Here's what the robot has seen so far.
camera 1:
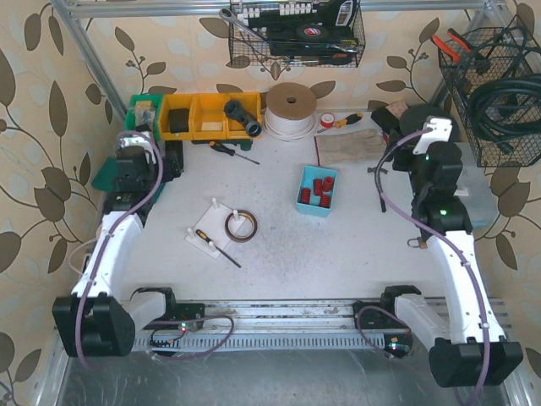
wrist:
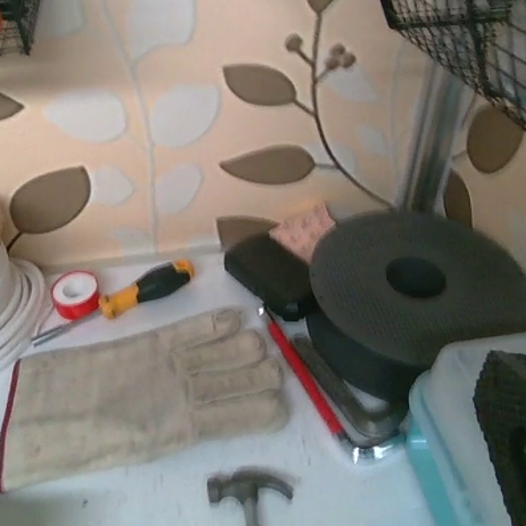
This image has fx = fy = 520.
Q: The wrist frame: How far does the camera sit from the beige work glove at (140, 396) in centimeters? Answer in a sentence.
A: Seen from the camera, the beige work glove at (140, 396) lies at a depth of 44.9 centimetres.
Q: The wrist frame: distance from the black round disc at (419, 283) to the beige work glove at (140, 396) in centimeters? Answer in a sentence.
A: The estimated distance from the beige work glove at (140, 396) to the black round disc at (419, 283) is 28.1 centimetres.
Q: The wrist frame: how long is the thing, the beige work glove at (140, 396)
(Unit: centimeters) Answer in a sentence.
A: A ruler laid along the beige work glove at (140, 396) would read about 24.8 centimetres.
